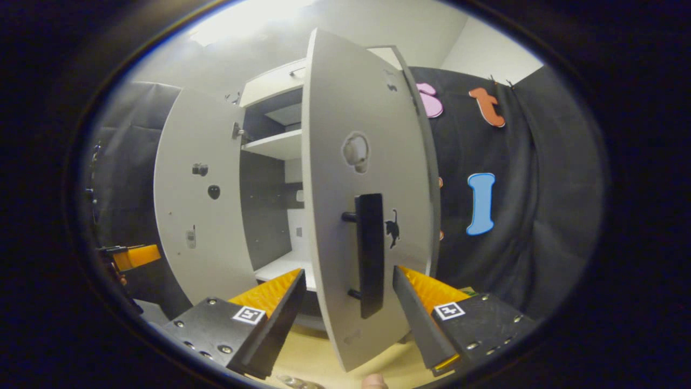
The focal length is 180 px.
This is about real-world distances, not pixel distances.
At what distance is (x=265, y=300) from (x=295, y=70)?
60.6cm

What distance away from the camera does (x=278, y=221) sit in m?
0.676

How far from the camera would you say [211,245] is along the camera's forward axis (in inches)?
12.62

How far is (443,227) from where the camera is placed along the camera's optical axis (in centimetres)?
69.5

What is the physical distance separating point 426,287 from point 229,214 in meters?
0.488

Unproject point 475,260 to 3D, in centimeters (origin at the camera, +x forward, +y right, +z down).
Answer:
(65.2, 66.0, 36.3)

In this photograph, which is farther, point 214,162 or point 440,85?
point 440,85

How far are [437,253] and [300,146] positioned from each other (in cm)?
52.1

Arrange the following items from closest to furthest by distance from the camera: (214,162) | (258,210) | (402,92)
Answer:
(402,92) < (214,162) < (258,210)

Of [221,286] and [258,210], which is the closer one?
[221,286]

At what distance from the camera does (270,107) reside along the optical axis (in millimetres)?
471

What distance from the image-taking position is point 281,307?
0.082 meters

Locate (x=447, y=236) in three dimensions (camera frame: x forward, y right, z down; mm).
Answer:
(693, 470, 205)

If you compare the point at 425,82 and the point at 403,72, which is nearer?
the point at 403,72

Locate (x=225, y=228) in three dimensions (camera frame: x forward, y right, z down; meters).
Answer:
(0.381, -0.330, 0.093)

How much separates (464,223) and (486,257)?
0.922 feet

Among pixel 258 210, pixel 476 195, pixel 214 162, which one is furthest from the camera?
pixel 476 195

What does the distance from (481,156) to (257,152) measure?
3.076 feet

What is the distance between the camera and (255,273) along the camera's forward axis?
0.484 m

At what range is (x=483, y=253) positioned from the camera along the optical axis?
0.633 m

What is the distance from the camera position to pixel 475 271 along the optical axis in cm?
65.3

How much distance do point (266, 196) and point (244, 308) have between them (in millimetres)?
597

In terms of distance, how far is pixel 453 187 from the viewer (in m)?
0.662
